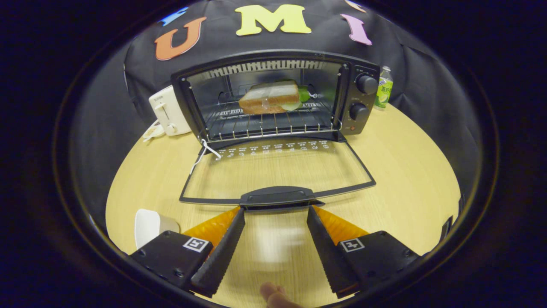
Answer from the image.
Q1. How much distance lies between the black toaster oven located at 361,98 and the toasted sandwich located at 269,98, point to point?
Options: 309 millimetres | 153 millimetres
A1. 153 millimetres

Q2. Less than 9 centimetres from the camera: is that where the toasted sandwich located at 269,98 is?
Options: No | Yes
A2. No

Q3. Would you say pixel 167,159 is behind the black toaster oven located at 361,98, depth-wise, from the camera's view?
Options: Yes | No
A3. Yes

